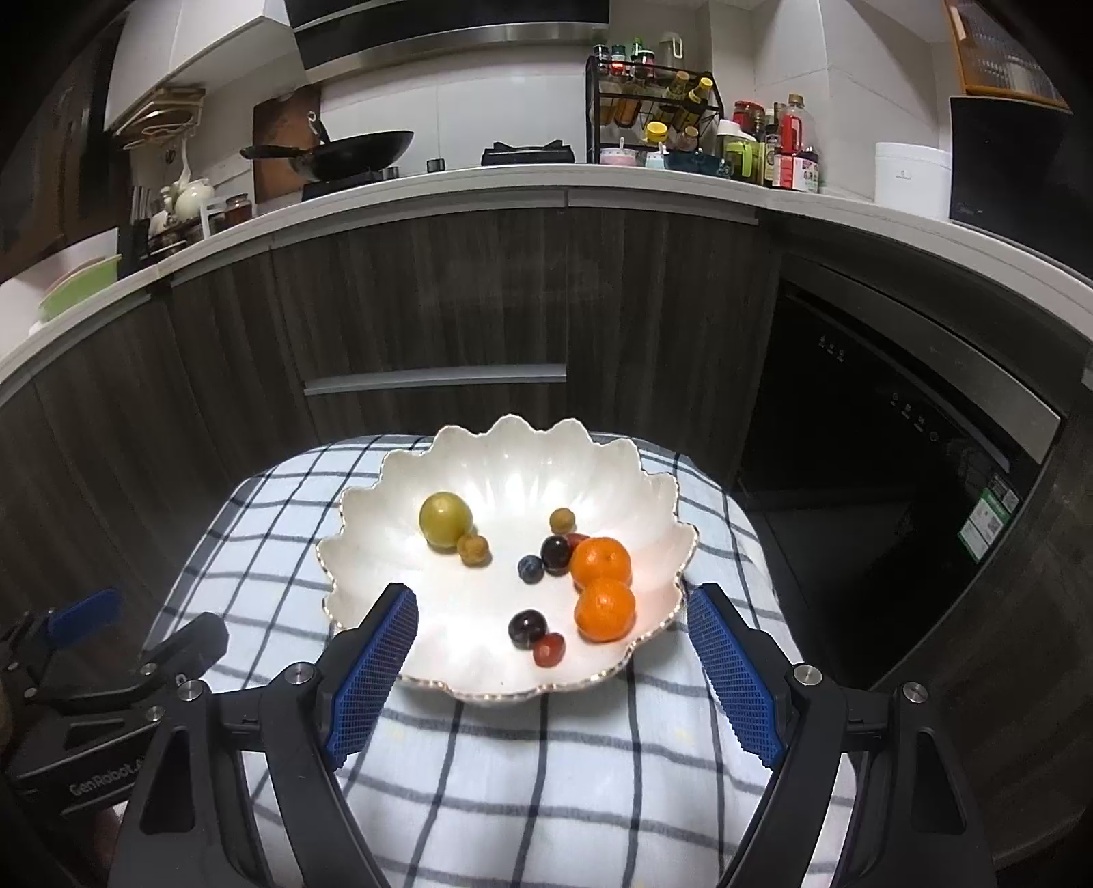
Carrying the bottle rack seen at (708, 124) to the wok means a horizontal move to the left in the frame.
The white scalloped bowl seen at (514, 473), when compared with the bottle rack seen at (708, 124) in the photo, sits on the left.
For the yellow-green fruit seen at (445, 516) to get to the bottle rack seen at (708, 124), it must be dragged across the image to the right.
the depth move for the yellow-green fruit seen at (445, 516) to reach the wok, relative to the camera, is farther
